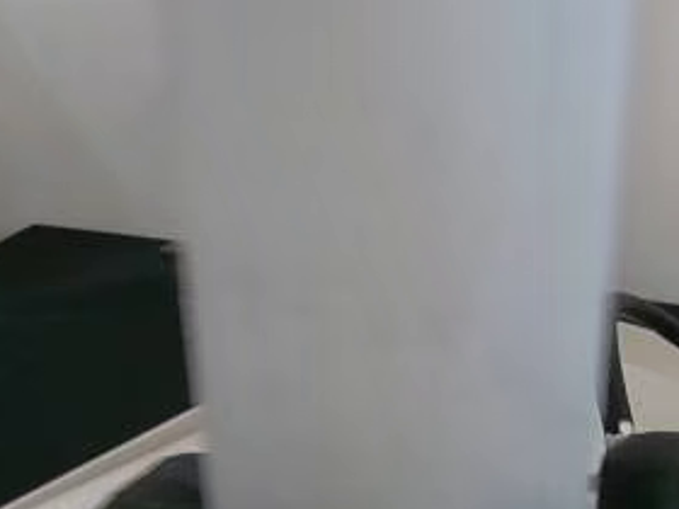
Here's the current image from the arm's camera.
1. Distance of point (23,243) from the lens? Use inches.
32.0 in.
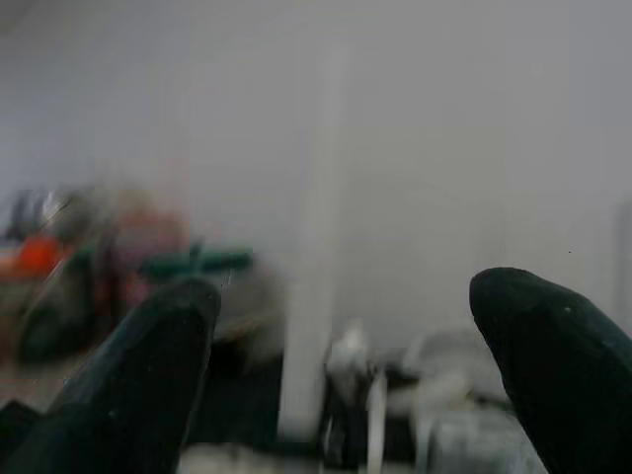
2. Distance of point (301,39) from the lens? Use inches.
36.2 in.
